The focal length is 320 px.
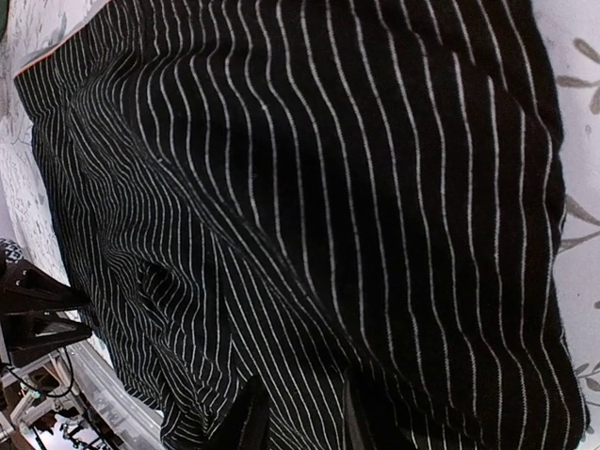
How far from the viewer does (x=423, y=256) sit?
0.07 m

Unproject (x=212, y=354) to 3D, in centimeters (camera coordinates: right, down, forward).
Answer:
(-3.6, 5.3, 12.2)

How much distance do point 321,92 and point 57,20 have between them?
20.1 cm

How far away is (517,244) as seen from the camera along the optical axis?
5.4cm

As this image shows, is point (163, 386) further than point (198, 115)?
Yes

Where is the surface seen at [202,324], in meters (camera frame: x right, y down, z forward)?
(-0.038, 0.039, 0.118)

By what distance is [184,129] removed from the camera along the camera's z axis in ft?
0.27

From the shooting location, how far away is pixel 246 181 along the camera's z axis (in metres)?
0.08

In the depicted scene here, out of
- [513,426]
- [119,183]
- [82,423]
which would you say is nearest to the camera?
[513,426]

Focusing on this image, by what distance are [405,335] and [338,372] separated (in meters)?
0.03

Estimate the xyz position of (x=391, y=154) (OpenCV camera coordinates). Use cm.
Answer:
(1.9, -1.4, 6.3)

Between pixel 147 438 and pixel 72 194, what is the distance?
0.38 meters

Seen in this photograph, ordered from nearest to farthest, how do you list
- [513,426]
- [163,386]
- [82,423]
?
[513,426], [163,386], [82,423]

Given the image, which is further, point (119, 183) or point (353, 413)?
point (119, 183)

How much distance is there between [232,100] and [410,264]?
0.06 m

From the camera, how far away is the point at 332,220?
0.07 m

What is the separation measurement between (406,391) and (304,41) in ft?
0.30

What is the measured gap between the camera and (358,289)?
0.08 m

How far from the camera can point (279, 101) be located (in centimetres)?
7.0

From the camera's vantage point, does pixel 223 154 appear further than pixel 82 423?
No

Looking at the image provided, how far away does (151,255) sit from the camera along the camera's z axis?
121 millimetres

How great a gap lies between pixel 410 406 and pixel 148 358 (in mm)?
153

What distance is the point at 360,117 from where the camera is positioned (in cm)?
6.3
